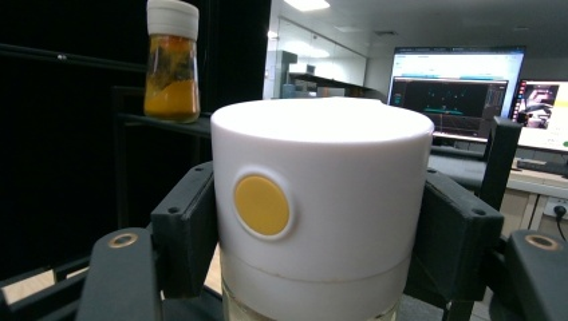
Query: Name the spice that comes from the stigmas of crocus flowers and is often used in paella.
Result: Saffron
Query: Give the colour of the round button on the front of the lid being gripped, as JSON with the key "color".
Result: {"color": "yellow"}
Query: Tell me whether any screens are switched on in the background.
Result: Yes, there are lit screens on the right.
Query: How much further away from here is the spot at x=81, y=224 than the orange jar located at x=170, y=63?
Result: About 30.0 inches
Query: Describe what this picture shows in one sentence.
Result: A dark gripper holds a container by its white lid, with a jar of orange contents on a dark shelf to the left and lit monitors in the background.
